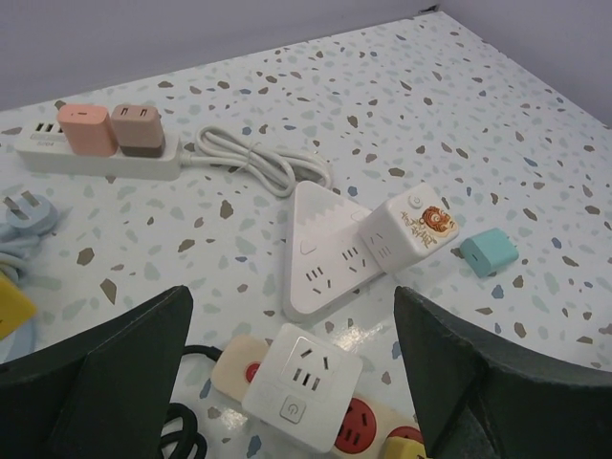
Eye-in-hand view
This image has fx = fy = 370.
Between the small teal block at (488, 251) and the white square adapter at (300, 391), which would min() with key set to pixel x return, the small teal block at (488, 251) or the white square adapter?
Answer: The white square adapter
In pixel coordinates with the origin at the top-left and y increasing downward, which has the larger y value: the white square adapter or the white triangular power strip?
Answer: The white square adapter
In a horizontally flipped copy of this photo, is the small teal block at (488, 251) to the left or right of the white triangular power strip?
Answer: Left
